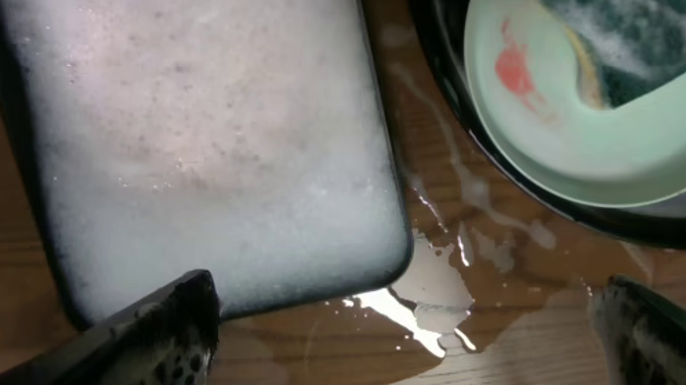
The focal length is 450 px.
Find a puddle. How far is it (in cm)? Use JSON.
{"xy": [434, 290], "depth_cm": 28.4}
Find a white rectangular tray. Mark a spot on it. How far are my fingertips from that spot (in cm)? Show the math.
Where the fingertips would meet: pixel (405, 297), depth ≈ 9.5 cm
White rectangular tray: pixel (185, 97), depth ≈ 24.5 cm
Forward = object depth − fingertip depth = 24.5 − 9.5 = 15.0 cm
Right of the fingertips ≈ -12.2 cm
Down from the fingertips ≈ -5.7 cm
Straight-line distance = √(forward² + right² + down²) = √(15.0² + (-12.2)² + (-5.7)²) = 20.2 cm
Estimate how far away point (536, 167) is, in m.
0.263
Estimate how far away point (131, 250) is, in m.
0.238
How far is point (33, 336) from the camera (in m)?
0.272
